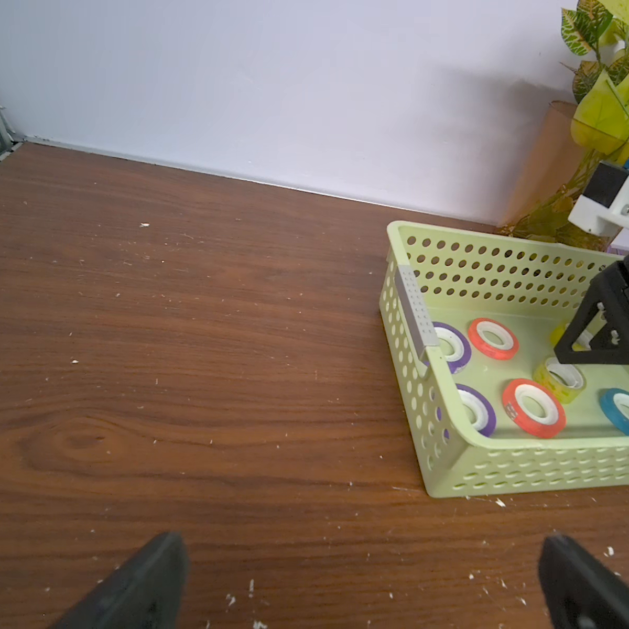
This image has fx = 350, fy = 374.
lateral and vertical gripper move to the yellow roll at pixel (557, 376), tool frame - 18.8 cm right and 10.0 cm down
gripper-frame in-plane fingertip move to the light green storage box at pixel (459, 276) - 10.0 cm right and 2.8 cm down
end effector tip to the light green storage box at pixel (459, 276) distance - 31.2 cm
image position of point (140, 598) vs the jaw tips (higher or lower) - lower
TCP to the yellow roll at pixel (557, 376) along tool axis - 22.6 cm
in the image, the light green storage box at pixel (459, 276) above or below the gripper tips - above
